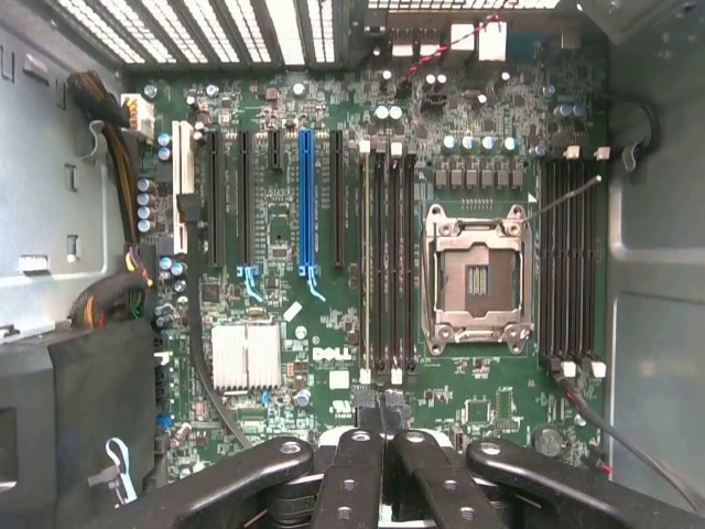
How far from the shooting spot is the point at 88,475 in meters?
0.208

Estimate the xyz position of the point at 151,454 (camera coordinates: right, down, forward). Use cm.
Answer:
(-12.8, 11.8, 27.4)

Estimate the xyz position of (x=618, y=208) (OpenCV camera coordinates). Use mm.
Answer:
(187, -43, 300)

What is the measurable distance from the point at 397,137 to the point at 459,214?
0.069 metres

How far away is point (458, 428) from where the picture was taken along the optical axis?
1.008 feet

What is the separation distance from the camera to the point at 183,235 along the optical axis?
0.285m

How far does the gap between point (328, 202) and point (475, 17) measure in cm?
14.8

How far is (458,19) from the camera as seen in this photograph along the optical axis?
10.57 inches

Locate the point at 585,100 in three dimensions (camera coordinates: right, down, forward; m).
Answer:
(0.165, -0.120, 0.303)

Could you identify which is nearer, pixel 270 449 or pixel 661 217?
pixel 270 449

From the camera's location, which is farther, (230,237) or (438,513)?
(230,237)

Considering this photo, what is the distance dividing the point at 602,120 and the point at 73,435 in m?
0.370

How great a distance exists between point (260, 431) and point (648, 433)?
0.253m

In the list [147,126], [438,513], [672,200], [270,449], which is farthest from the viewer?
[147,126]

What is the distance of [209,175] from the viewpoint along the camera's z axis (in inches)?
11.52

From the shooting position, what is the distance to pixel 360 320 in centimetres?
30.3

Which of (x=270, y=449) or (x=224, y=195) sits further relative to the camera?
(x=224, y=195)

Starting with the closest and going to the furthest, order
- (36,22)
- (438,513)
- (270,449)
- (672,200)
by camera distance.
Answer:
(438,513)
(270,449)
(36,22)
(672,200)

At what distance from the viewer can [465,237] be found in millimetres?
298

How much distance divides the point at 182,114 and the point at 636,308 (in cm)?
33.0

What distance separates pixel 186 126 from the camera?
0.939 feet

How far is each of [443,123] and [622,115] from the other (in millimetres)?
119

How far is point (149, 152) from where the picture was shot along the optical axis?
0.298 m
